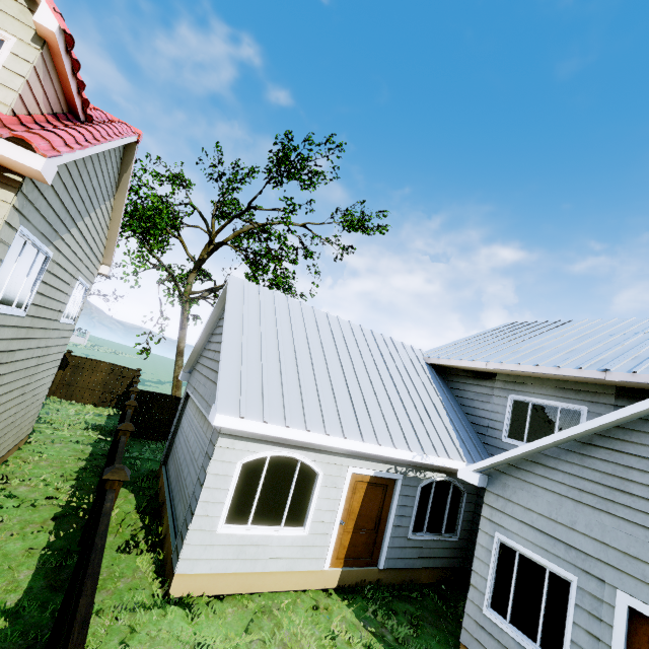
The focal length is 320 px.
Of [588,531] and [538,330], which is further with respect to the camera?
[538,330]

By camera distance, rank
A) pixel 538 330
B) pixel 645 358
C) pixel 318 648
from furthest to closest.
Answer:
pixel 538 330 → pixel 645 358 → pixel 318 648

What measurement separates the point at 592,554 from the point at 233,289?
29.2 ft

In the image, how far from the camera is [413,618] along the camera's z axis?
276 inches

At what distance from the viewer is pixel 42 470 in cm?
910

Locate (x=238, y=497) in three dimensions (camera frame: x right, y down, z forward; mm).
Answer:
(-1693, 3415, 6410)

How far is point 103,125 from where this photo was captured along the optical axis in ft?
22.6

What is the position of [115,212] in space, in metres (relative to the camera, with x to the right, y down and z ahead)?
(-6.71, -3.59, 10.39)

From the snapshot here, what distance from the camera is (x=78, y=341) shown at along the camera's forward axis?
190 ft

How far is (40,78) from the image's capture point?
5000mm

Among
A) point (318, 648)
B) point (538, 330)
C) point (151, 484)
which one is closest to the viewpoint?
point (318, 648)

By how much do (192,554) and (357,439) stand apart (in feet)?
12.4

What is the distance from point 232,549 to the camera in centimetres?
627

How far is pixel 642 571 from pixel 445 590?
18.7ft

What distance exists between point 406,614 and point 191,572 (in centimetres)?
484

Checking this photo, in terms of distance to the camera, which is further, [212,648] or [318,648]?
[318,648]

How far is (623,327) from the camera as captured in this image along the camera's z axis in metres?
11.0

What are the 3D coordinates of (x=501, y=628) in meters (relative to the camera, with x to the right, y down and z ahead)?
(3.07, 5.28, 5.64)

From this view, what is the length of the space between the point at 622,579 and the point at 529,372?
16.8ft

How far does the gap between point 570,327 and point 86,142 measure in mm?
15562

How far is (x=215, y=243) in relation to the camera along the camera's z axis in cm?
2059

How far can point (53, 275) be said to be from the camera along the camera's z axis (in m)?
7.29

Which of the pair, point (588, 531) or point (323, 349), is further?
point (323, 349)
